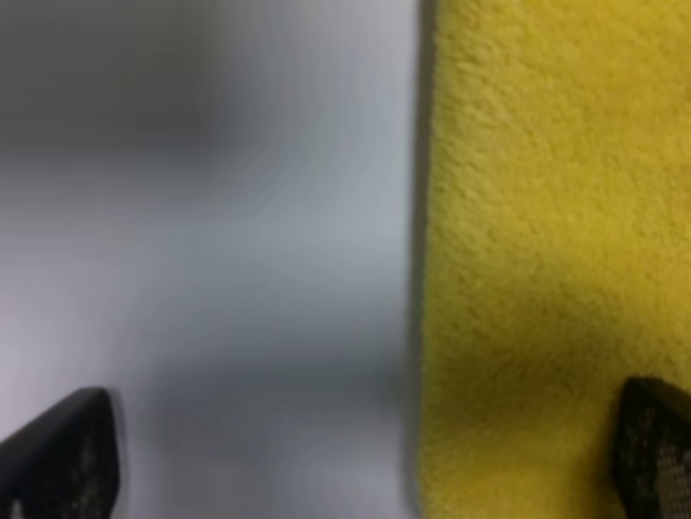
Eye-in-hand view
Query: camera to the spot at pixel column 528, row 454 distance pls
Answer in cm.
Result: 12.1 centimeters, roughly.
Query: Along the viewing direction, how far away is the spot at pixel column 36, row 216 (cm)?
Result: It's about 11.0 centimeters away.
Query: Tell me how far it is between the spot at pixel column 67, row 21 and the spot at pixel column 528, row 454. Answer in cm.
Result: I get 10.5 centimeters.
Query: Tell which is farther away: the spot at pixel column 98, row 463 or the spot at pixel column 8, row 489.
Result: It would be the spot at pixel column 98, row 463.
